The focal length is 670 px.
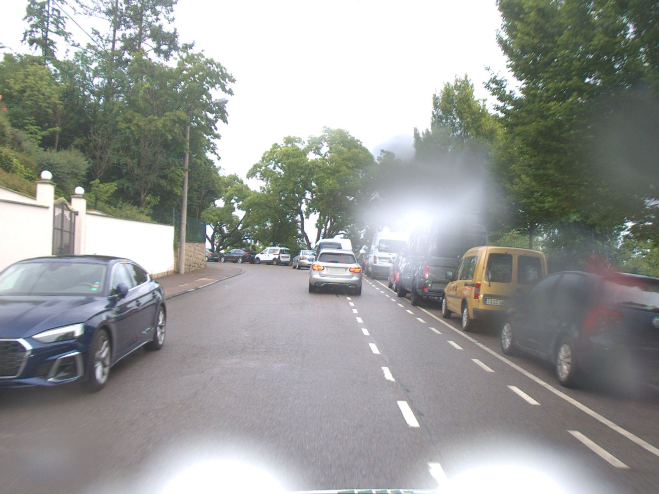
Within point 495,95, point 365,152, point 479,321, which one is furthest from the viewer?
point 365,152

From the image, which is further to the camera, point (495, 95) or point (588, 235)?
point (588, 235)

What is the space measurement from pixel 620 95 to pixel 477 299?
5.38 m

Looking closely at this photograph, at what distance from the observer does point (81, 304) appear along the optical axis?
7407 mm

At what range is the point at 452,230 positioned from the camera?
61.8 feet

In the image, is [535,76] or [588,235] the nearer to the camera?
[535,76]

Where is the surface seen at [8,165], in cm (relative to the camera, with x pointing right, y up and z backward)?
(-1063, 258, -2241)

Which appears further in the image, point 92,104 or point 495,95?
point 92,104

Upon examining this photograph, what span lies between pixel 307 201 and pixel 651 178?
57.1m

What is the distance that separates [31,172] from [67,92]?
26.7ft

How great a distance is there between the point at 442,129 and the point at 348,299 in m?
10.6

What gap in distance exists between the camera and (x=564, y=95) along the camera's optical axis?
9840mm

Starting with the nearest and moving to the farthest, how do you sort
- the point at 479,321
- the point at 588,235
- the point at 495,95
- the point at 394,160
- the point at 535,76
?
the point at 535,76 < the point at 495,95 < the point at 479,321 < the point at 588,235 < the point at 394,160

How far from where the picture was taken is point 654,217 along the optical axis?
11.4m

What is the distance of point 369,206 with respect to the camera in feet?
232

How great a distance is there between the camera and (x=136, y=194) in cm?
3300

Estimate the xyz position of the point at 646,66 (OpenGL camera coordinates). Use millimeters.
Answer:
(4335, 2360, -8916)

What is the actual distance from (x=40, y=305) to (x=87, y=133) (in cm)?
3035

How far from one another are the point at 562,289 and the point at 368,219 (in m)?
53.5

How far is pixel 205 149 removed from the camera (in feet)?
112

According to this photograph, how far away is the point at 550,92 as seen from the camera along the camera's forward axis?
10.5 m

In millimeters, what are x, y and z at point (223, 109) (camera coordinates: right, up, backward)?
(-5498, 6798, -34727)

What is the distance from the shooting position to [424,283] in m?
19.0
